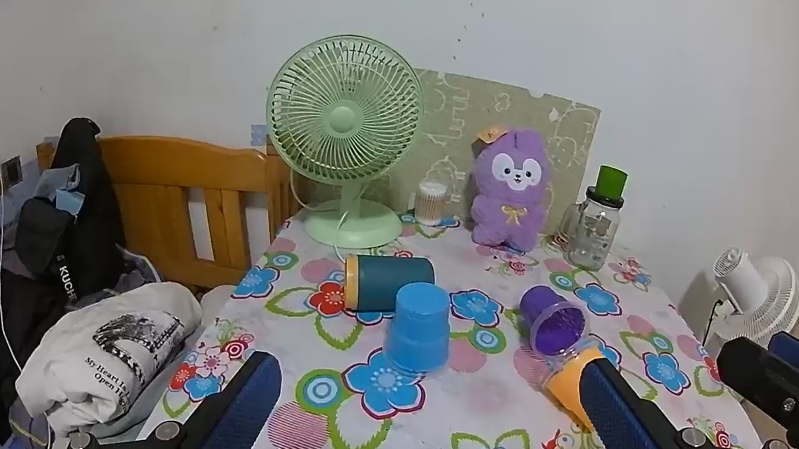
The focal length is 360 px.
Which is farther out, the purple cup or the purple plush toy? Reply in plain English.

My answer is the purple plush toy.

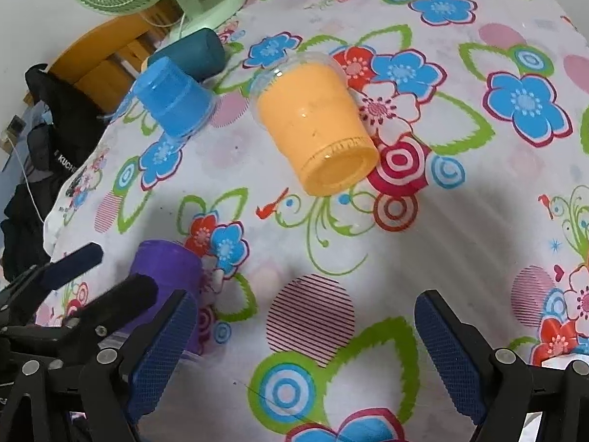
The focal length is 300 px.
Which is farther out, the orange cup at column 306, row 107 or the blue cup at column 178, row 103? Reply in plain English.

My answer is the blue cup.

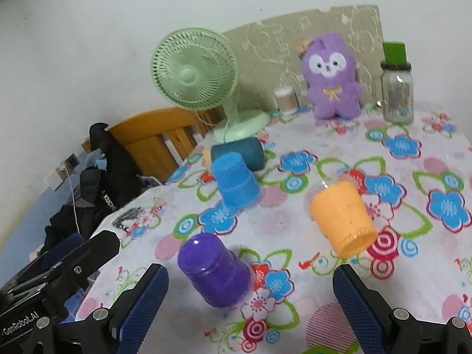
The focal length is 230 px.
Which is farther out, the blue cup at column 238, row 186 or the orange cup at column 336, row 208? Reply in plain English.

My answer is the blue cup.

